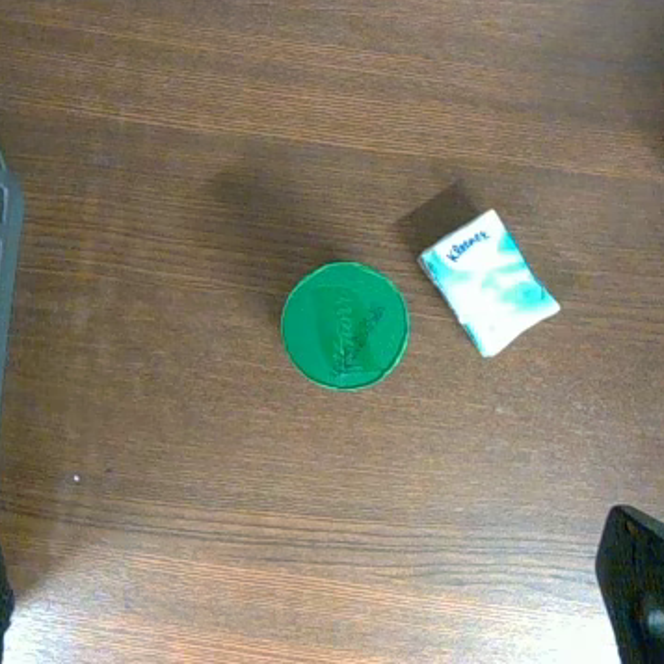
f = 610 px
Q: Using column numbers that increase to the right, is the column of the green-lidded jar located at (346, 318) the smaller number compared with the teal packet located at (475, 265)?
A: yes
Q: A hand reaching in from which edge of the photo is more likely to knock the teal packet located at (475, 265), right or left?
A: right
